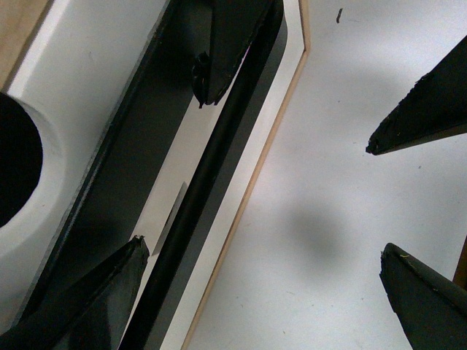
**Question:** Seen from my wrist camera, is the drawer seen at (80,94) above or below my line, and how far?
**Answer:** It's 5.1 cm up.

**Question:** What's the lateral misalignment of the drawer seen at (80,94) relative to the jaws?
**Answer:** 4.9 cm left, more or less.

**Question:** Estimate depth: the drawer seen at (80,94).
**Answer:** Roughly 7.5 cm from the viewpoint.

